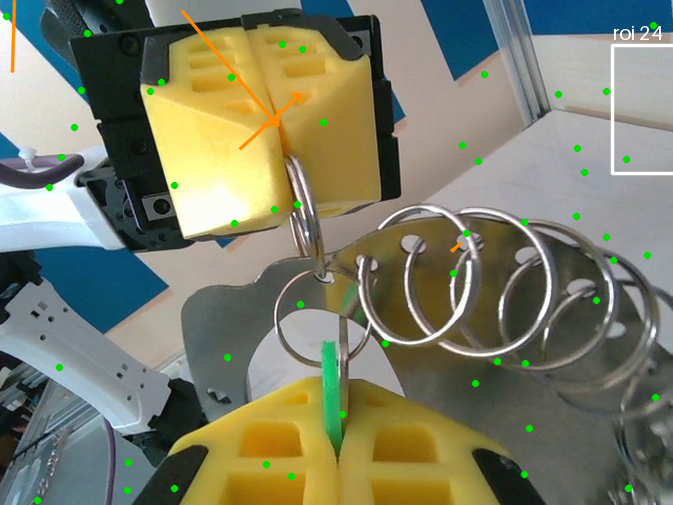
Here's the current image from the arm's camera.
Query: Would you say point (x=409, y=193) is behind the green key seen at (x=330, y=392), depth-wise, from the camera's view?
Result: Yes.
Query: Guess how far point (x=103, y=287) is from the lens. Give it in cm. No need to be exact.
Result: Roughly 73 cm.
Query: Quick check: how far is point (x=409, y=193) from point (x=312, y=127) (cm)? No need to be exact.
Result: Roughly 76 cm.
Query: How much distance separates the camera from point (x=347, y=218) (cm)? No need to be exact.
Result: Roughly 80 cm.
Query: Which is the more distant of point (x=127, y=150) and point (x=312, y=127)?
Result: Point (x=127, y=150).
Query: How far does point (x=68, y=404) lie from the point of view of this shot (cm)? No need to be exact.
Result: Roughly 90 cm.
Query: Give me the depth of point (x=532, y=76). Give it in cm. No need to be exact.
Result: Roughly 76 cm.
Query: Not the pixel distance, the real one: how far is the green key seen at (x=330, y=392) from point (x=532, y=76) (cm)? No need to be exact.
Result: Roughly 85 cm.
